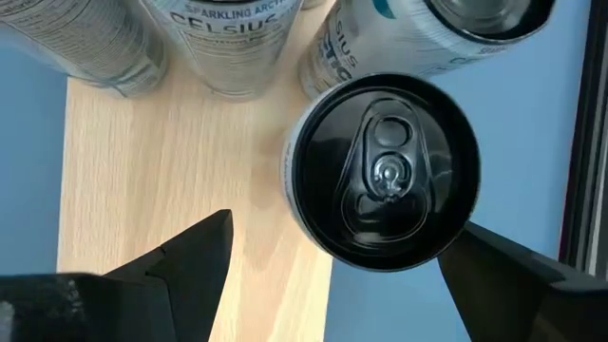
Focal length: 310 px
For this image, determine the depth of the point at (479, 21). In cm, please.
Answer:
9.6
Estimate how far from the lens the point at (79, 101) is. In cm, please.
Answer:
20.3
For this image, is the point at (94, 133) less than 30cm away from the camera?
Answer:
Yes
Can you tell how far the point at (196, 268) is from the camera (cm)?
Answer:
7.5
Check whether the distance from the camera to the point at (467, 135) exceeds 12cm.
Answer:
No
